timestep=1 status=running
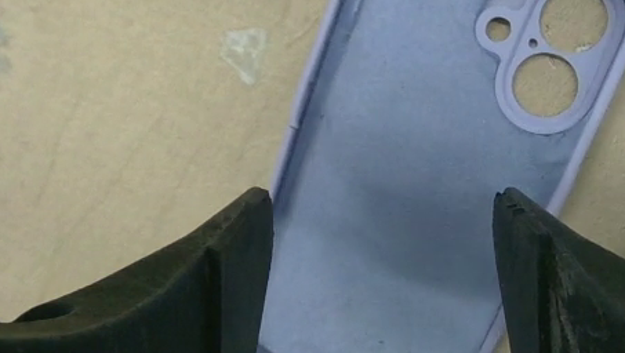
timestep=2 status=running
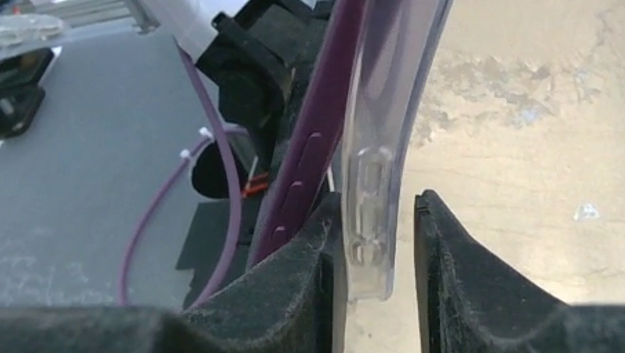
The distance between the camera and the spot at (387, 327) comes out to 39.6 cm.
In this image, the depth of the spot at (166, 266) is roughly 49.3 cm.
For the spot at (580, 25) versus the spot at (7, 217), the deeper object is the spot at (7, 217).
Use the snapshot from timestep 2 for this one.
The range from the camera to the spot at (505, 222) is 41.5 cm.
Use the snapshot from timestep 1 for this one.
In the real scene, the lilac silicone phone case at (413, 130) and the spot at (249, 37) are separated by 5.8 cm, point to point.
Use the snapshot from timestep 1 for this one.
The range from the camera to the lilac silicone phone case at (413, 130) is 16.6 cm.
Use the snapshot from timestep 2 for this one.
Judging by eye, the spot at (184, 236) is 50.8 cm from the camera.
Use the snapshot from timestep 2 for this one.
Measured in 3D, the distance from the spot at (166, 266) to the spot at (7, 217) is 21.2 cm.
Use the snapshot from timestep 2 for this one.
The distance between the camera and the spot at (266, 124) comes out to 44.8 cm.
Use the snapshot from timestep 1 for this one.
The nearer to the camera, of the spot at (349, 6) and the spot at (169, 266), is the spot at (169, 266).
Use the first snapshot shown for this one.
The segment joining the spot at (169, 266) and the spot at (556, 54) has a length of 10.7 cm.
